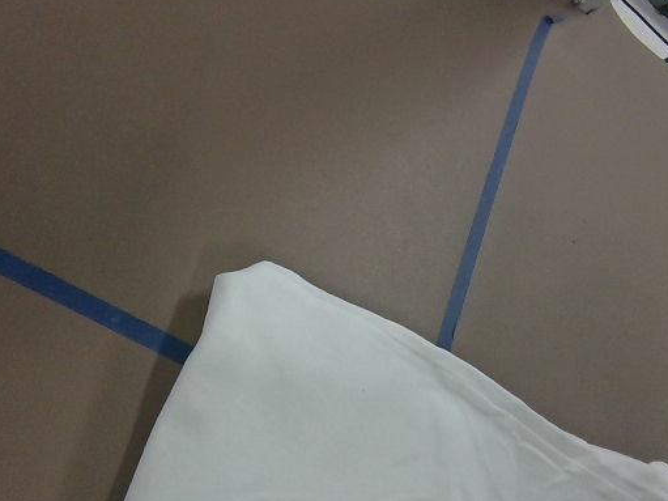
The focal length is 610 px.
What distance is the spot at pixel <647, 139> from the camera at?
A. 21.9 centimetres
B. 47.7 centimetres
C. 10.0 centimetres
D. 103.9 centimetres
B. 47.7 centimetres
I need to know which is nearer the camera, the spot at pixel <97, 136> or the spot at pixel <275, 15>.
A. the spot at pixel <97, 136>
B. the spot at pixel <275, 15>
A. the spot at pixel <97, 136>
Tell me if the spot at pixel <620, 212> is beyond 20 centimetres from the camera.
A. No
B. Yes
B. Yes
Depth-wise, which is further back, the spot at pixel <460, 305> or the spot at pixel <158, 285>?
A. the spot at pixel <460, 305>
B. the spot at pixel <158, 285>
A. the spot at pixel <460, 305>
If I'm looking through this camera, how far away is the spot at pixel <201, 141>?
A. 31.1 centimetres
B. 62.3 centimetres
A. 31.1 centimetres
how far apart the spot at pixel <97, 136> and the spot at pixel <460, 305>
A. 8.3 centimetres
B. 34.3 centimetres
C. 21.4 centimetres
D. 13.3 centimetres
C. 21.4 centimetres
